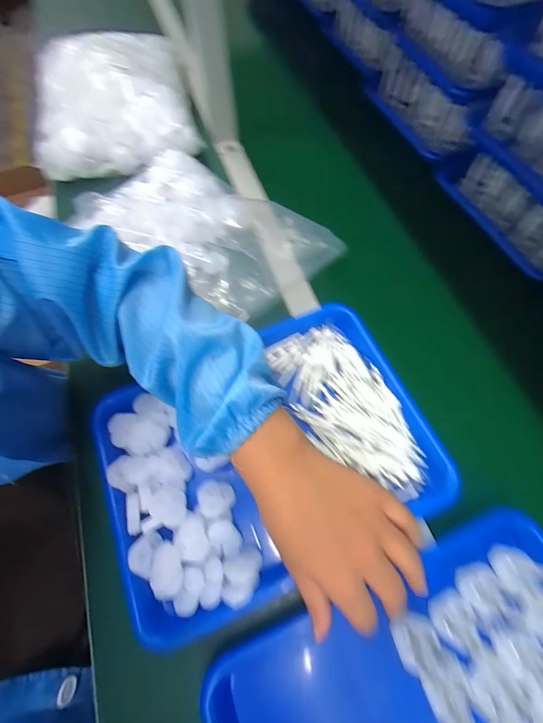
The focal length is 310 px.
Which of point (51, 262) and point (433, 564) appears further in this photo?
point (433, 564)

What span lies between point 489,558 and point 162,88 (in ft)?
2.468

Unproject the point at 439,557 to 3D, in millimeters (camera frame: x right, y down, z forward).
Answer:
(158, 185, 288)

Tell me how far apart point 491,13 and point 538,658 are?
0.686 meters

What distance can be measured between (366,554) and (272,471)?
3.37 inches

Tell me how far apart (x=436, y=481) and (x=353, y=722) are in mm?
211

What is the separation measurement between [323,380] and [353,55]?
748 mm

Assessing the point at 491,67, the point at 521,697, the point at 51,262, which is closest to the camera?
the point at 51,262

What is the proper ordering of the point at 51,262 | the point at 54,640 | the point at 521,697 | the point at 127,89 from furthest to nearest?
the point at 127,89
the point at 54,640
the point at 521,697
the point at 51,262

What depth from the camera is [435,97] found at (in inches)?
20.62

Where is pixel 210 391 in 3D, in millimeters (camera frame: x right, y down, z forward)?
(-50, 24, 249)

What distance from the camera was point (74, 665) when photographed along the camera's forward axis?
0.966ft

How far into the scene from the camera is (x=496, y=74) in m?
0.410

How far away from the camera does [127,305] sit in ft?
0.802

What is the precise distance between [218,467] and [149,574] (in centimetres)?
11.1

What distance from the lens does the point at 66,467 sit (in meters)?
0.310

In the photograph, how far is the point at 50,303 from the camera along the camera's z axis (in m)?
0.222

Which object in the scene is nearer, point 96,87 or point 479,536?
point 479,536

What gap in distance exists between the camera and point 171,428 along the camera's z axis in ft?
1.130

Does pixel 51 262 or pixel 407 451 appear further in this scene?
pixel 407 451

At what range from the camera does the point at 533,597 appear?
26.1 centimetres

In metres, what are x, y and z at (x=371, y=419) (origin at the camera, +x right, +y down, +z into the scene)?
(0.109, 0.064, 0.335)

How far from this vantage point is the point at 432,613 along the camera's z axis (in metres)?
0.271
